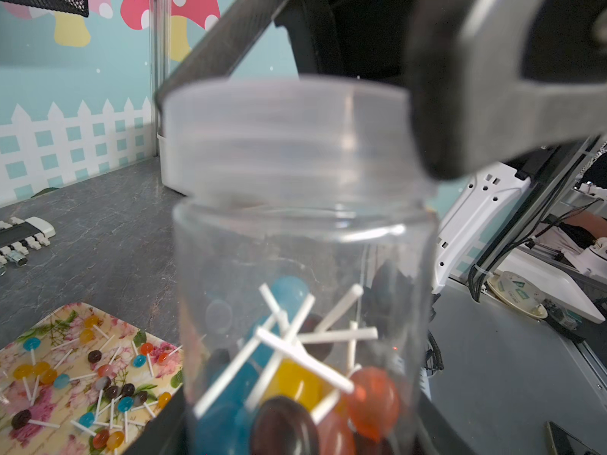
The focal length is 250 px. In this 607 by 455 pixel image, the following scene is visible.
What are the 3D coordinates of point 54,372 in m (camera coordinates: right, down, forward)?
(-0.292, 0.159, 0.294)

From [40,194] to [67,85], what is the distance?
0.23 m

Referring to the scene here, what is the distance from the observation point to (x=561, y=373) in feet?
1.86

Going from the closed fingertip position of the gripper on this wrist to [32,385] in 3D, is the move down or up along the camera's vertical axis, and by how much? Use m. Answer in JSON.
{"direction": "down", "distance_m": 0.120}

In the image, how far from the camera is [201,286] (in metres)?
0.06

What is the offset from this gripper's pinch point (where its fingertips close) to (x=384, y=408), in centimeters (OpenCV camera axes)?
(2.1, -1.0, -3.8)

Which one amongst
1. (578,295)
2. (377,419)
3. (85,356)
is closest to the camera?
(377,419)

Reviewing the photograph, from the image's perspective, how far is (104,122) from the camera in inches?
24.96

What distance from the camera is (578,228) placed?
4.054ft

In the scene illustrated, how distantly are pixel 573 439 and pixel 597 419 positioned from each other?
0.12 metres

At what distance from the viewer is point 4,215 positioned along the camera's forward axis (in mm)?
448

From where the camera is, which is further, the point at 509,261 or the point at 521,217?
the point at 509,261

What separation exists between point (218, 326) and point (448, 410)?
0.51 meters

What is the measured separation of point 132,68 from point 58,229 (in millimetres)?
442

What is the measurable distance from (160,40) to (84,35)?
0.19m

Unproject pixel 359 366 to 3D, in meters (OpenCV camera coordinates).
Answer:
(0.013, 0.030, 0.061)

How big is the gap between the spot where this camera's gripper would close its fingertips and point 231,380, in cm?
4.2

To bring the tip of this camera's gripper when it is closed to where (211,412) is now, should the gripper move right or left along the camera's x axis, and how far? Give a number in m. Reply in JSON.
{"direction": "left", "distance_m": 0.018}

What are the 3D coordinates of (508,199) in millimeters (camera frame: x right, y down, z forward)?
(281, -37, 357)

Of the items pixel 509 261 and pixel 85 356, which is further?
pixel 509 261

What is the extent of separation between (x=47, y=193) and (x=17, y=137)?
0.11 meters

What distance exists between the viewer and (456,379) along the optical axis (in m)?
0.47

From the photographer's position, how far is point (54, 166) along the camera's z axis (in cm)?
56.0

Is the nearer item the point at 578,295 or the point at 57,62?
the point at 57,62

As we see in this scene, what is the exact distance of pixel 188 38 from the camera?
67.1cm

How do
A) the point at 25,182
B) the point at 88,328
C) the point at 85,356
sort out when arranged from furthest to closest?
the point at 25,182 > the point at 88,328 > the point at 85,356

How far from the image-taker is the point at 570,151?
0.52 metres
